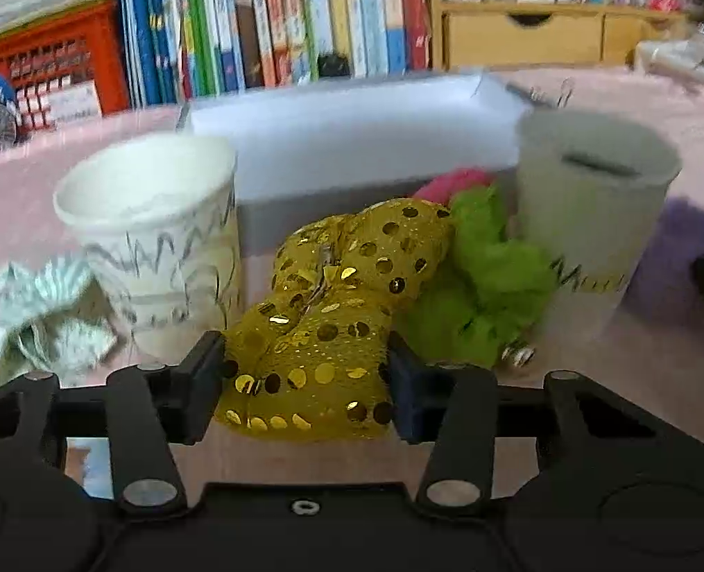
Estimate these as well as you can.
Prompt: Which one is less deep in the scene, pixel <554, 125> or pixel <600, 89>?
Response: pixel <554, 125>

Prompt: What is the depth value of pixel <225, 272>, in centimetres? Just the number.
Response: 20.2

Prompt: What depth does the camera see pixel <423, 324> at, in centimetres? Just the number.
Response: 21.2

